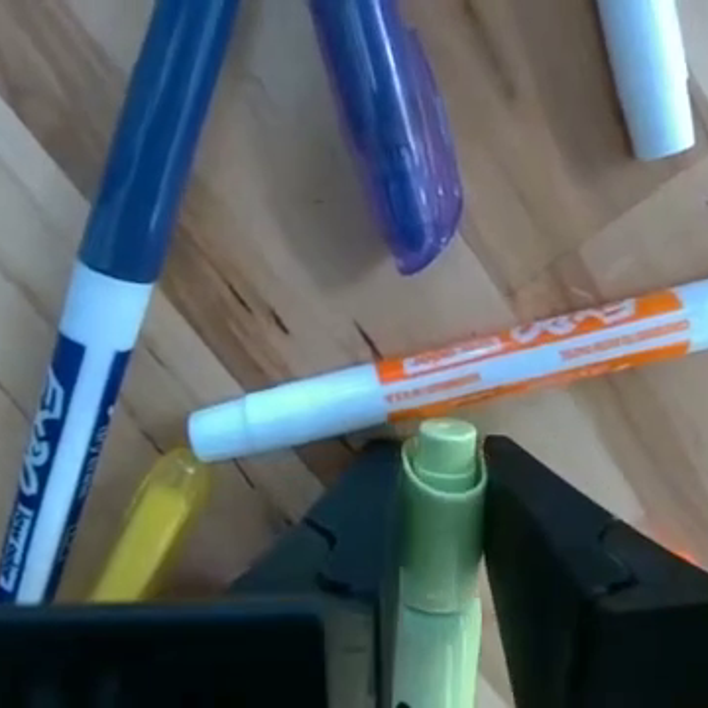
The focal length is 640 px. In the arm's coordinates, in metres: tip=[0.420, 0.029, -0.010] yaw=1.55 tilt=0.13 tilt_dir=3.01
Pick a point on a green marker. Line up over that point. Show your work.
Green marker: pixel (443, 465)
Going straight down, the gripper lands at: (444, 463)
Offset right in the image ≈ -0.002 m
Offset up in the image ≈ 0.008 m
Image right, in the arm's axes = (cos(yaw), sin(yaw)) = (cos(1.55), sin(1.55)) = (0.021, 1.000)
Image up, in the arm's axes = (-sin(yaw), cos(yaw)) = (-1.000, 0.021)
Move = offset right · image right + offset up · image up = -0.002 · (0.021, 1.000) + 0.008 · (-1.000, 0.021) = (-0.008, -0.002) m
Goal = tip + move = (0.420, 0.029) + (-0.008, -0.002) = (0.412, 0.027) m
Distance to move = √((-0.008)² + (-0.002)²) = 0.008 m
Lined up before the move (within 0.02 m)? 0.008 < 0.02, so yes
